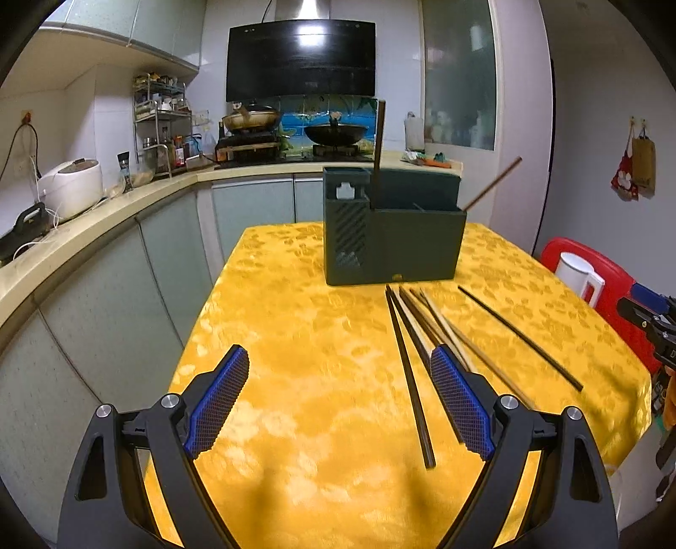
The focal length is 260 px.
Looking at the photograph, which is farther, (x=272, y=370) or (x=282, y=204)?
(x=282, y=204)

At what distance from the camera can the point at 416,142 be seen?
1.359 metres

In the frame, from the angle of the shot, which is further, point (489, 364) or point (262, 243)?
point (262, 243)

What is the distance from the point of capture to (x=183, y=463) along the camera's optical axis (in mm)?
46

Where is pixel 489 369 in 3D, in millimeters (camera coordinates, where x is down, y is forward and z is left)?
(96, 235, -164)

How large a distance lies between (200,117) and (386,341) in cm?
170.3

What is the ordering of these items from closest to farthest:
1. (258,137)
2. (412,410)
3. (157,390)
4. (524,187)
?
(412,410) → (157,390) → (524,187) → (258,137)

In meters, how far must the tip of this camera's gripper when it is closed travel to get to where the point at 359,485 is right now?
0.116

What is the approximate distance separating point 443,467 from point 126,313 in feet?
2.475

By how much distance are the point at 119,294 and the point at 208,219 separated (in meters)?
0.635

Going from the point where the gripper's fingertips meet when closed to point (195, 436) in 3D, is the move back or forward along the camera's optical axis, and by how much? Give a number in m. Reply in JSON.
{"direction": "back", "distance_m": 0.072}

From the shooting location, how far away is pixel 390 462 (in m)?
0.162

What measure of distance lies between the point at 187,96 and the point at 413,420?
1.888 metres

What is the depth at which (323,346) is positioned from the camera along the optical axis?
27.6 centimetres

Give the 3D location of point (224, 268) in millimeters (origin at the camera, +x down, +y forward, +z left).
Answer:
(-21, 429, 198)

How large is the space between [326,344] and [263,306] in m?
0.111

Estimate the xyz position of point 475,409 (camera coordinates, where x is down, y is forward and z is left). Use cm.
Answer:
(4.2, 6.9, -4.5)

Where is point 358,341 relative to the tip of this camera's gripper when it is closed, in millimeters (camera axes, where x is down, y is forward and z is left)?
(33, 152, -23)

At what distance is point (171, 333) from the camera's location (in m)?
0.778

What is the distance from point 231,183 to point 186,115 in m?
0.701

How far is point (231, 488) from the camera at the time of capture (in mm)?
135

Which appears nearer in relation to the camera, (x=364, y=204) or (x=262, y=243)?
(x=364, y=204)

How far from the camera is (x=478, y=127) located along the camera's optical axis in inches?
33.44

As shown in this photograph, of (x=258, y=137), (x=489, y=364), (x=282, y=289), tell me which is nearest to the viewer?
(x=489, y=364)

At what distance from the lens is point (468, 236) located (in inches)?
22.79

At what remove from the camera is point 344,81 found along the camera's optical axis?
1140mm

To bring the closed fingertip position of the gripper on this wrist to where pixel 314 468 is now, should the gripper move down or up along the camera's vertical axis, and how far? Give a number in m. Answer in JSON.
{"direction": "down", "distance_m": 0.106}
